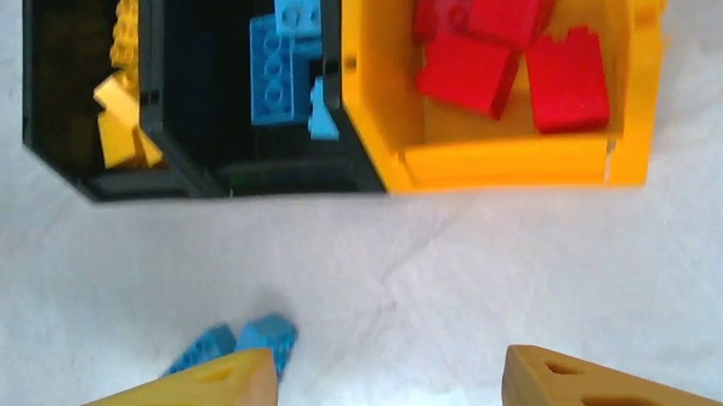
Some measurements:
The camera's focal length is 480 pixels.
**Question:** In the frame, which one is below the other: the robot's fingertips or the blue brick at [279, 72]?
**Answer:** the robot's fingertips

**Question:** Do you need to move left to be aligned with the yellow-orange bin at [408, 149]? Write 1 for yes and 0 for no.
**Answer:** 0

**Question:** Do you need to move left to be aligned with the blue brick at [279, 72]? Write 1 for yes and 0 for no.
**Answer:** 1

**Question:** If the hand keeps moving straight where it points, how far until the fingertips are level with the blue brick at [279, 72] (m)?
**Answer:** 0.224 m

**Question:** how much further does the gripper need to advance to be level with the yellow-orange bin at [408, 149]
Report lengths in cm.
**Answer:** 15.2 cm

